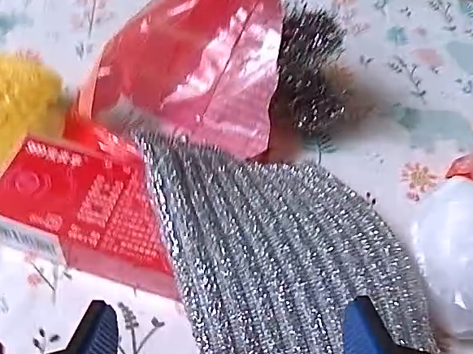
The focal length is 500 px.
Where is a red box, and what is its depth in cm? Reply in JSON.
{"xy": [72, 205], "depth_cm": 17.2}
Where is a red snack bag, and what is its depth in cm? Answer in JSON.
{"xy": [189, 66], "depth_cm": 23.0}
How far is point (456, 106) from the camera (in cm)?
29.9
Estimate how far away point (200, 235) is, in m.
0.163
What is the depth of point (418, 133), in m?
0.274
